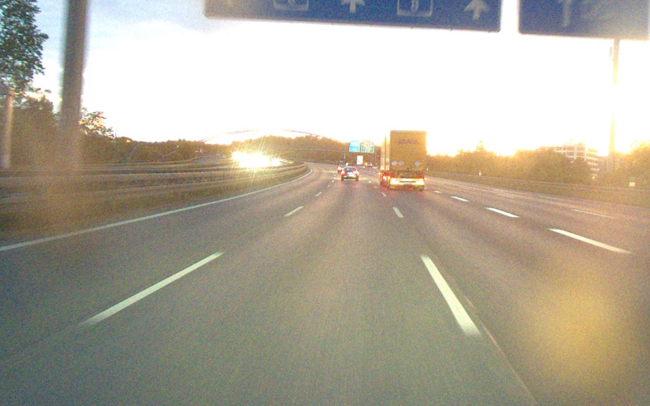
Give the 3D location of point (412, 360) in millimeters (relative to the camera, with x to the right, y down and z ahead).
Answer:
(716, 1227, 6629)

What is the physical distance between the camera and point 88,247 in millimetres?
15744

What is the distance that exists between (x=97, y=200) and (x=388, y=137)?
36386 millimetres

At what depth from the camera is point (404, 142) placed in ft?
177

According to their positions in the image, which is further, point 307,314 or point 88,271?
point 88,271

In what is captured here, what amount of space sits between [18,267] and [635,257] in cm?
1028

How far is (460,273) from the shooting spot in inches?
470

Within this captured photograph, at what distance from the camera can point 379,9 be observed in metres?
24.1

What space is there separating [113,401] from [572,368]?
3402mm

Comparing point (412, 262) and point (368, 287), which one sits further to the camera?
point (412, 262)

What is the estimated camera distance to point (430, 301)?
30.5ft

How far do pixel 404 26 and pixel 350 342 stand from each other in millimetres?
17995

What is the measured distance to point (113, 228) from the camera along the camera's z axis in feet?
66.8

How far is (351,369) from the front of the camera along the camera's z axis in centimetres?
631

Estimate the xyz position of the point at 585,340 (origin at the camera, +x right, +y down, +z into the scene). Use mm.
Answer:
(2392, 1202, 7300)

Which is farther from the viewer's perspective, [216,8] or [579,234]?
[216,8]

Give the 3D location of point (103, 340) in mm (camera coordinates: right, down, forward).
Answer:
(-1946, 1154, 7306)

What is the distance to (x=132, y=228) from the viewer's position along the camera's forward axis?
67.3ft

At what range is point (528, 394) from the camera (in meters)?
5.52

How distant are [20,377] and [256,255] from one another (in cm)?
839

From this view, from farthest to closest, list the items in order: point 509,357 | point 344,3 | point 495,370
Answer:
point 344,3, point 509,357, point 495,370

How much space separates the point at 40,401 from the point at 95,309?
136 inches

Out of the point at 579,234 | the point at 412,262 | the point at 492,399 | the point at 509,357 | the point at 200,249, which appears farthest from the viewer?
the point at 579,234
